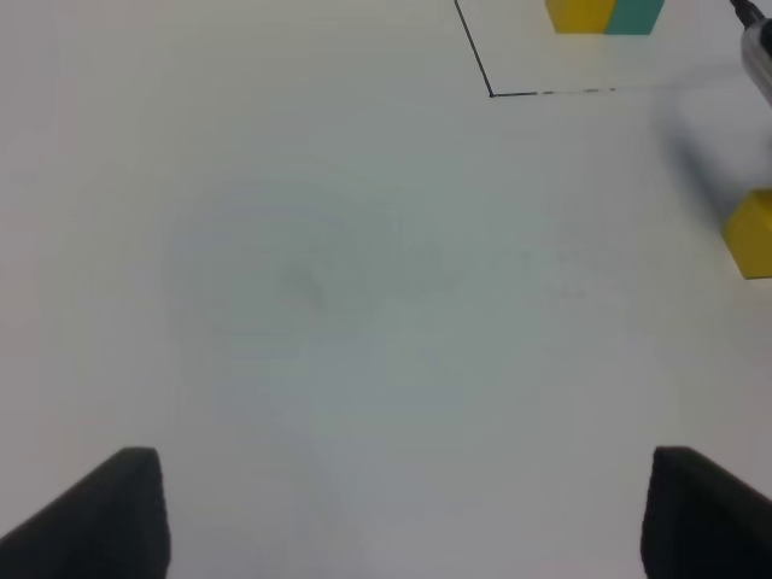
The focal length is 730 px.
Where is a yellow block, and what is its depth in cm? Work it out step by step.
Location: (749, 228)
Opposite edges: (747, 196), (747, 278)
Apparent size = 278 - 196 = 82 px
True size ≈ 4.9 cm
Depth = focal length · true size / apparent size = 730 · 4.9 / 82 = 43.6 cm
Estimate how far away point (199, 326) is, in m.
0.386
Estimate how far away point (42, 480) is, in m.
0.333
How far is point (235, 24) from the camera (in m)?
0.523
